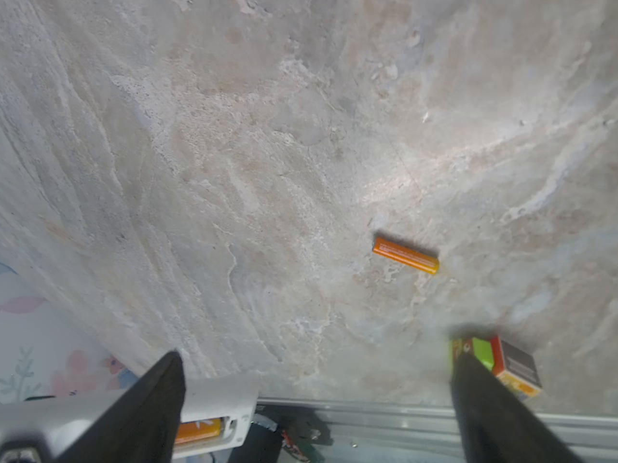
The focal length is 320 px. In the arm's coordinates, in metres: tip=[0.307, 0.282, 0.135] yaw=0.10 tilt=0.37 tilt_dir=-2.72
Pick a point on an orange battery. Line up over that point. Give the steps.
Orange battery: at (386, 248)
Where the gripper would land: (385, 163)
Error right in the image ≈ 0.008 m
Error up in the image ≈ -0.060 m
Image right, in the arm's axes = (cos(yaw), sin(yaw)) = (cos(0.10), sin(0.10)) = (0.995, 0.100)
Image up, in the arm's axes = (-sin(yaw), cos(yaw)) = (-0.100, 0.995)
Move = error right × image right + error up × image up = 0.008 × (0.995, 0.100) + (-0.060) × (-0.100, 0.995) = (0.014, -0.059) m
Target = tip + move = (0.307, 0.282) + (0.014, -0.059) = (0.321, 0.223) m
Length of the move = √(0.014² + (-0.059)²) = 0.061 m
Lined up already (within 0.02 m)? 0.061 ≥ 0.02, so no
